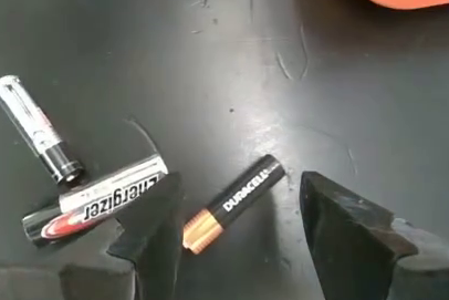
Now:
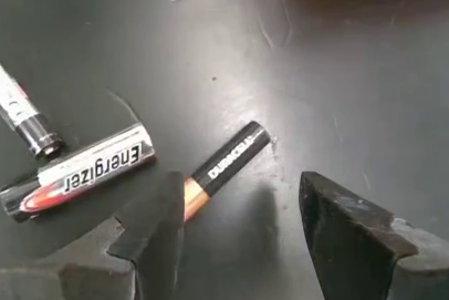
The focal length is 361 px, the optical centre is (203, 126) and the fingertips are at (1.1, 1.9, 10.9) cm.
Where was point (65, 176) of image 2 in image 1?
[85, 204]
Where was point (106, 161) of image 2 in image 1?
[125, 191]
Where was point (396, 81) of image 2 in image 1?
[414, 115]
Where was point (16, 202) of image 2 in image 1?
[37, 228]
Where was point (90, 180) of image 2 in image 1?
[108, 210]
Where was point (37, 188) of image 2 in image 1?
[58, 215]
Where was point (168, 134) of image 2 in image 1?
[185, 165]
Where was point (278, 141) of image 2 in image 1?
[293, 173]
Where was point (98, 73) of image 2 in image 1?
[119, 102]
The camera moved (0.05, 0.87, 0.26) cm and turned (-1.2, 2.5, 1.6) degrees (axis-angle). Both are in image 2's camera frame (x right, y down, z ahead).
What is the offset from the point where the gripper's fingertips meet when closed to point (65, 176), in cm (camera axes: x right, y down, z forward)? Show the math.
Same point in image 1: (85, 204)
Lens distortion: small
Corrected for the turn = (85, 204) rotated by (1.2, -2.5, -1.6) degrees = (70, 201)
Disparity in y = 201 − 176 = 25 px
Pixels from centre = 201 − 126 = 75 px
Depth = (focal length × move down − pixels from centre × move ahead) ÷ disparity = (361 × 0.87 − 75 × 0.26) ÷ 25 = (314.07 − 19.5) ÷ 25 = 294.57 ÷ 25 = 11.8 cm
Right of the camera = (x − centre x) × depth ÷ focal length = (65 − 203) × 11.8 ÷ 361 = -4.5 cm
Down from the camera = (y − centre y) × depth ÷ focal length = (176 − 126) × 11.8 ÷ 361 = 1.6 cm
Offset = (right, down, depth) − fingertips = (-4.5, 1.6, 11.8) − (1.1, 1.9, 10.9) = (-5.6, -0.3, 0.9) cm
Between the fingers? no
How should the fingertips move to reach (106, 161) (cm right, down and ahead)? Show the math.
Same point in image 1: (125, 191)
Lens distortion: small
Corrected for the turn = (125, 191) rotated by (1.2, -2.5, -1.6) degrees = (110, 186)
Disparity in y = 186 − 161 = 25 px
Pixels from centre = 186 − 126 = 60 px
Depth = (focal length × move down − pixels from centre × move ahead) ÷ disparity = (361 × 0.87 − 60 × 0.26) ÷ 25 = (314.07 − 15.6) ÷ 25 = 298.47 ÷ 25 = 11.9 cm
Right of the camera = (x − centre x) × depth ÷ focal length = (106 − 203) × 11.9 ÷ 361 = -3.2 cm
Down from the camera = (y − centre y) × depth ÷ focal length = (161 − 126) × 11.9 ÷ 361 = 1.2 cm
Offset = (right, down, depth) − fingertips = (-3.2, 1.2, 11.9) − (1.1, 1.9, 10.9) = (-4.3, -0.7, 1.0) cm
Between the fingers? maybe
